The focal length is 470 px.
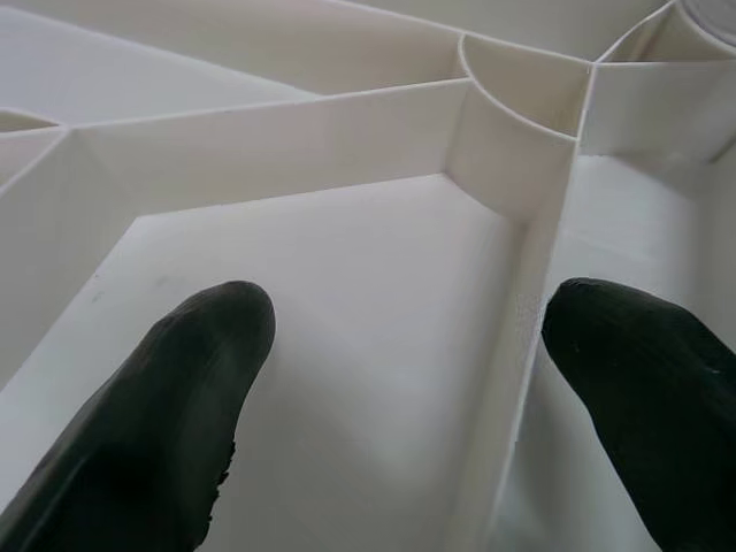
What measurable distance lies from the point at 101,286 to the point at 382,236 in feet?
0.27

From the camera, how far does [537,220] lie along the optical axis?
0.13m

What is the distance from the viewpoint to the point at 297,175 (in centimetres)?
13.9

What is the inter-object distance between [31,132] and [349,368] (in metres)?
0.11

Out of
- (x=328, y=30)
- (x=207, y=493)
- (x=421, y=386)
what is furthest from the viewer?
(x=328, y=30)

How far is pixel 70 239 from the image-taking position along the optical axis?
127mm

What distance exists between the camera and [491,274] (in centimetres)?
13.2

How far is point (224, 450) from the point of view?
75 mm

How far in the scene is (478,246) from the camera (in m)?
0.14

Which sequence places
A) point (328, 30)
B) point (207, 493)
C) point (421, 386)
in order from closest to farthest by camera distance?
point (207, 493)
point (421, 386)
point (328, 30)

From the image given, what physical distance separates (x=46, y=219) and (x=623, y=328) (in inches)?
5.39

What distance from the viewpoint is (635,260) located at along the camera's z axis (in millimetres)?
141

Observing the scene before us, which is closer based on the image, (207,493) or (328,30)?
(207,493)

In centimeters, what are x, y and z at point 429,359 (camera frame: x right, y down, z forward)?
(1.4, 2.1, 11.8)

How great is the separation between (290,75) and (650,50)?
5.03 inches

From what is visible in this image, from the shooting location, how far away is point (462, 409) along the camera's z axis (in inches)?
4.16

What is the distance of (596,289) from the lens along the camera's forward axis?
0.288 feet

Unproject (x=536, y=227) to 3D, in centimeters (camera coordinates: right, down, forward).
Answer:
(4.5, -1.3, 12.9)

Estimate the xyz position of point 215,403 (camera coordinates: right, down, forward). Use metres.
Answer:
(-0.024, 0.020, 0.071)

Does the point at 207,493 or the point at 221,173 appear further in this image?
the point at 221,173

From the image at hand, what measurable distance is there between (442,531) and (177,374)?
0.197 feet

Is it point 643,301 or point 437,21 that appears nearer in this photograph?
point 643,301

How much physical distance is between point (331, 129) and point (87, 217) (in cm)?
7.3
